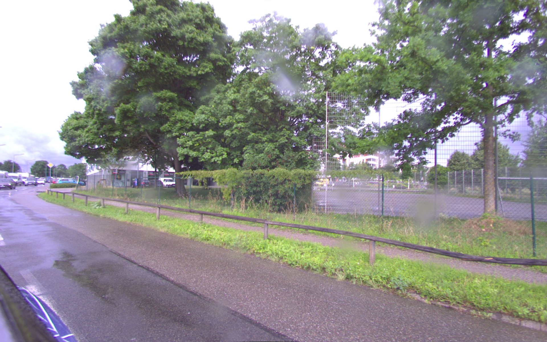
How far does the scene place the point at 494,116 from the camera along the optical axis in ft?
31.2

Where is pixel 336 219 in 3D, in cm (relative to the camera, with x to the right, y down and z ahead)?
(288, 207, 1224)

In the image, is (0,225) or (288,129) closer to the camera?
(0,225)

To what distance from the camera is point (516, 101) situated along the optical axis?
9.24 meters

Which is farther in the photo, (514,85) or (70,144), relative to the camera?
(70,144)

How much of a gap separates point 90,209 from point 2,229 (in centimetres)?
519

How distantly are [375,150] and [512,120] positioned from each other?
669cm

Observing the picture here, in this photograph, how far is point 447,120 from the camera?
9.73 m

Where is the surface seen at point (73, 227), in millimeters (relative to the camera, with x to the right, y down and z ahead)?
(-5771, 1653, 8374)

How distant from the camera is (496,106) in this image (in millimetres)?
8085

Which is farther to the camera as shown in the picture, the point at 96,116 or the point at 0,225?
the point at 96,116

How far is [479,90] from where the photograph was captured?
933cm

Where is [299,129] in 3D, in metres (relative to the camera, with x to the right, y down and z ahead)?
(1.71, -2.22, 16.23)

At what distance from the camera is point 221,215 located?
11.0 m

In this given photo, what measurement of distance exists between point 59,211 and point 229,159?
325 inches

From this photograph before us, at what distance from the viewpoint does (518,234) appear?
832cm

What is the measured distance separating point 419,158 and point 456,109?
6.37ft

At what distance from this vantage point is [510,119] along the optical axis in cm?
1188

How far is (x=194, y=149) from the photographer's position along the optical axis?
59.5 feet

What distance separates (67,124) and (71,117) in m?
2.28

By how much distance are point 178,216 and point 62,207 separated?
28.2 ft

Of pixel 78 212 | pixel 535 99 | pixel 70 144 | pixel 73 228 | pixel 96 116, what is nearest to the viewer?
pixel 73 228

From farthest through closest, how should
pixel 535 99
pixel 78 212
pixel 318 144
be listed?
pixel 318 144 → pixel 78 212 → pixel 535 99
